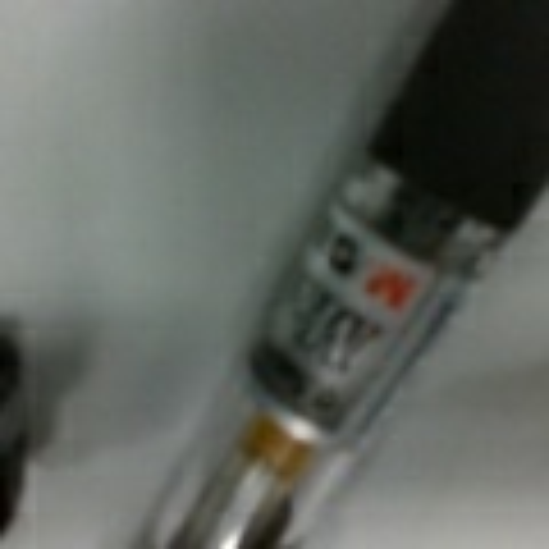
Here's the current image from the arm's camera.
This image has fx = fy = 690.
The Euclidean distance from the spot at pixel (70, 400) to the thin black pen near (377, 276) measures 3.3 cm.
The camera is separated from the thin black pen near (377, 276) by 4.5 cm.
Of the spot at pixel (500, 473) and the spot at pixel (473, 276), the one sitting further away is the spot at pixel (500, 473).
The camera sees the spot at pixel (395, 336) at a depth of 4.6 cm.
